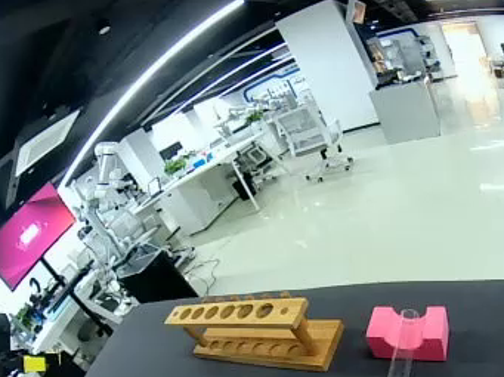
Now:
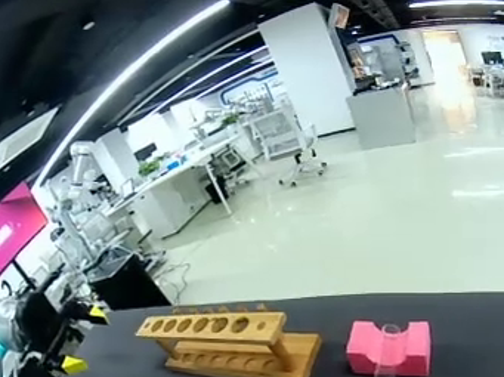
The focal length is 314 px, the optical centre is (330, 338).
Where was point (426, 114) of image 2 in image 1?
[450, 107]
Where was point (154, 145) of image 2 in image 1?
[179, 144]
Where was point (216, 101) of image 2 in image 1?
[239, 99]
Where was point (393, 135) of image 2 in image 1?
[418, 129]
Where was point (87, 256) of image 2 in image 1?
[116, 253]
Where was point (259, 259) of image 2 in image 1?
[287, 254]
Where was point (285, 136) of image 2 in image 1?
[310, 132]
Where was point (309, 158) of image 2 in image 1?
[335, 154]
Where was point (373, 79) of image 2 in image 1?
[394, 73]
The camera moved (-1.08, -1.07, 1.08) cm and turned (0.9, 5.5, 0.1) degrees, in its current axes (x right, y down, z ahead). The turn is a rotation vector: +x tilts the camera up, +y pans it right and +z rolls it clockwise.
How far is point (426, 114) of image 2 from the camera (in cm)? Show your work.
Match in image 1: (450, 107)
Lens distortion: too large to triangulate
Depth ≈ 365.7 cm
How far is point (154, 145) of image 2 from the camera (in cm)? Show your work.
Match in image 1: (179, 144)
Lens distortion: too large to triangulate
Depth ≈ 471.9 cm
